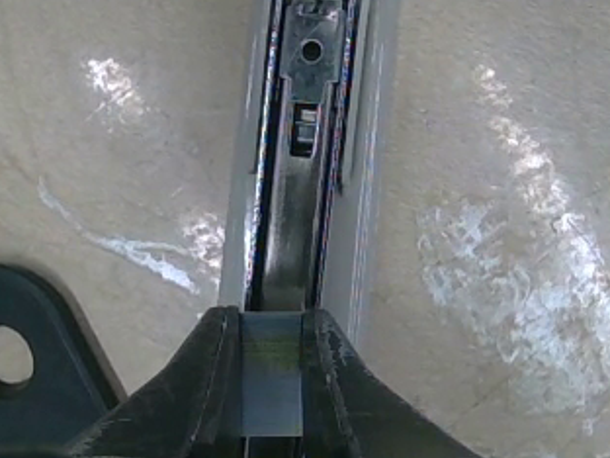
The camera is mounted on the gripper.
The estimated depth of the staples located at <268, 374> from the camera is 14.9 centimeters.
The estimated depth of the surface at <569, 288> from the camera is 17.8 centimeters.
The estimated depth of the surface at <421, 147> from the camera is 17.8 centimeters.
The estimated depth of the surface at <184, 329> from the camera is 18.8 centimeters.
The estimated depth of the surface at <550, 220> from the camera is 17.7 centimeters.
